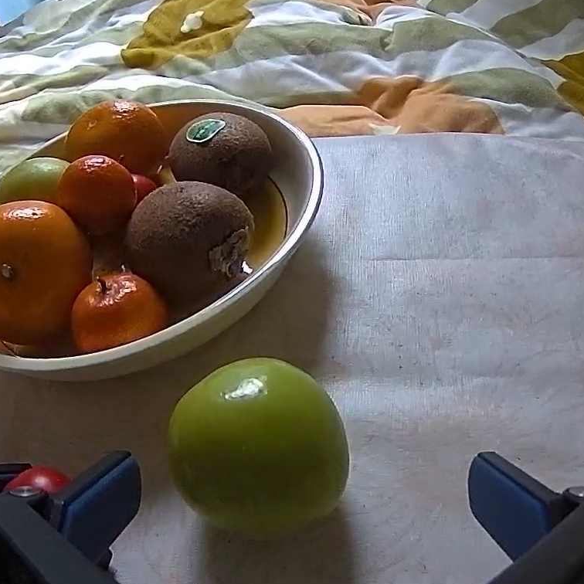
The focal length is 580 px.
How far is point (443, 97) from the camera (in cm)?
66.2
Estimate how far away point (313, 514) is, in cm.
16.5
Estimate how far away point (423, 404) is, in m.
0.21
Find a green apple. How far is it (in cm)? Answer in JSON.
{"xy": [255, 435], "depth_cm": 15.5}
